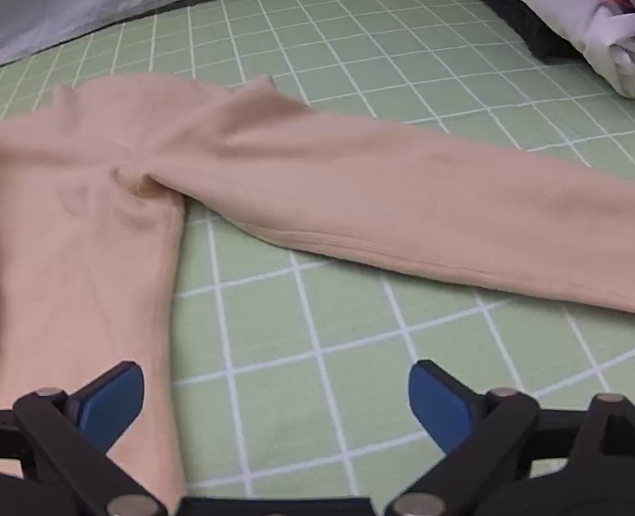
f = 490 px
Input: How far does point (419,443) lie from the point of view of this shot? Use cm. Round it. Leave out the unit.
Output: 17
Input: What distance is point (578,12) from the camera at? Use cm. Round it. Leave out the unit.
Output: 28
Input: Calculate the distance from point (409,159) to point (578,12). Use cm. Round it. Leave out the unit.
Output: 17
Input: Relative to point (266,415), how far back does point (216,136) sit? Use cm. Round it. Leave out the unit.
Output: 10
